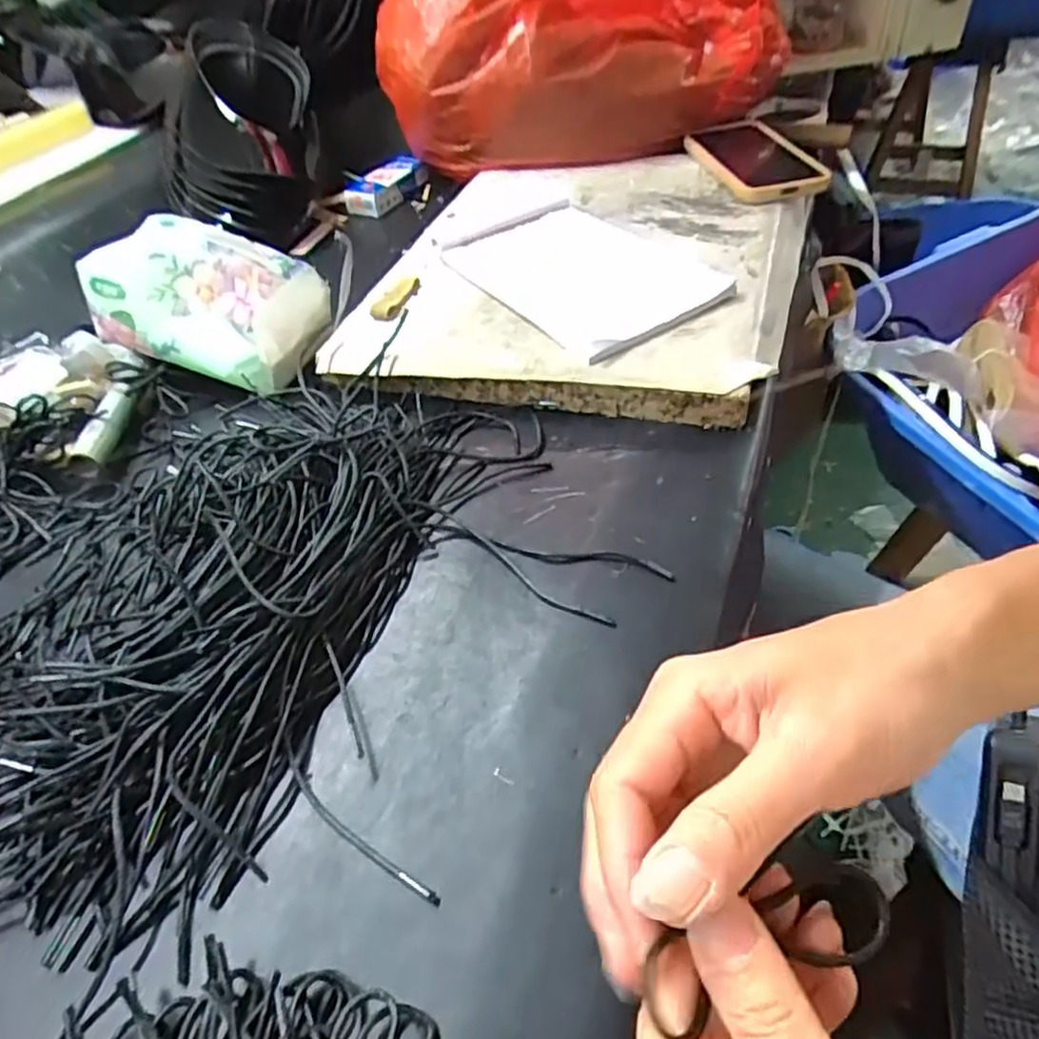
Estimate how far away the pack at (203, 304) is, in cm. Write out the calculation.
Opposite edges: (80, 259), (318, 346)
True span ≈ 18.8 cm
Apparent span = √((318 - 80)² + (346 - 259)²) = 253 px
Focal length ≈ 700 px
Distance from the camera = focal length × true span / apparent span = 700 × 18.8 / 253 = 52.0 cm
